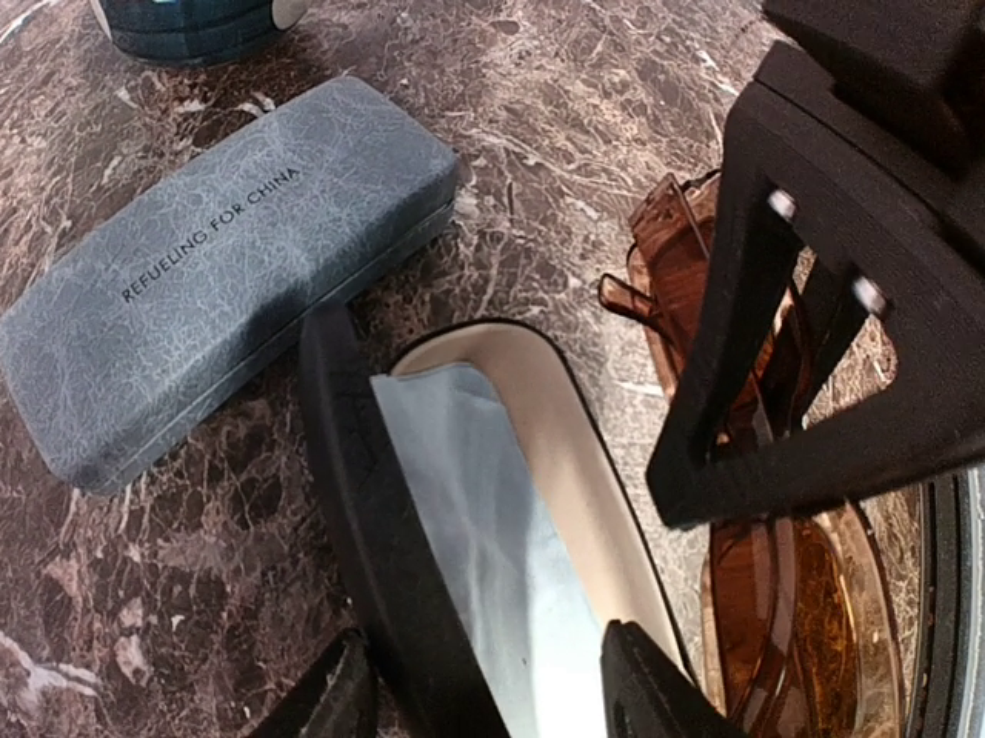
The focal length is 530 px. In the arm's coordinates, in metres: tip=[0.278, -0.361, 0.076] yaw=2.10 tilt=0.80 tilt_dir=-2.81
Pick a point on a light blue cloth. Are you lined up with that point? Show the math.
Light blue cloth: at (514, 585)
Where the gripper would land if lowered straight down: (461, 627)
Error right in the picture ≈ 0.017 m
Error up in the picture ≈ 0.011 m
Picture right, in the arm's axes = (cos(yaw), sin(yaw)) = (cos(2.10), sin(2.10)) = (-0.505, 0.863)
Picture up, in the arm's axes = (-sin(yaw), cos(yaw)) = (-0.863, -0.505)
Move = error right · picture right + error up · picture up = 0.017 · (-0.505, 0.863) + 0.011 · (-0.863, -0.505) = (-0.018, 0.009) m
Goal = tip + move = (0.278, -0.361) + (-0.018, 0.009) = (0.260, -0.352) m
Length of the move = √((-0.018)² + 0.009²) = 0.02012 m
Lined up (within 0.02 m)? 0.02012 ≥ 0.02, so no
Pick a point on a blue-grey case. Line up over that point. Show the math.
Blue-grey case: at (182, 295)
Where the gripper would land if lowered straight down: (461, 627)
Error right in the picture ≈ -0.081 m
Error up in the picture ≈ 0.086 m
Picture right, in the arm's axes = (cos(yaw), sin(yaw)) = (cos(2.10), sin(2.10)) = (-0.505, 0.863)
Picture up, in the arm's axes = (-sin(yaw), cos(yaw)) = (-0.863, -0.505)
Move = error right · picture right + error up · picture up = -0.081 · (-0.505, 0.863) + 0.086 · (-0.863, -0.505) = (-0.033, -0.113) m
Goal = tip + move = (0.278, -0.361) + (-0.033, -0.113) = (0.245, -0.474) m
Length of the move = √((-0.033)² + (-0.113)²) = 0.118 m
Lined up before moving (within 0.02 m)? 0.118 ≥ 0.02, so no
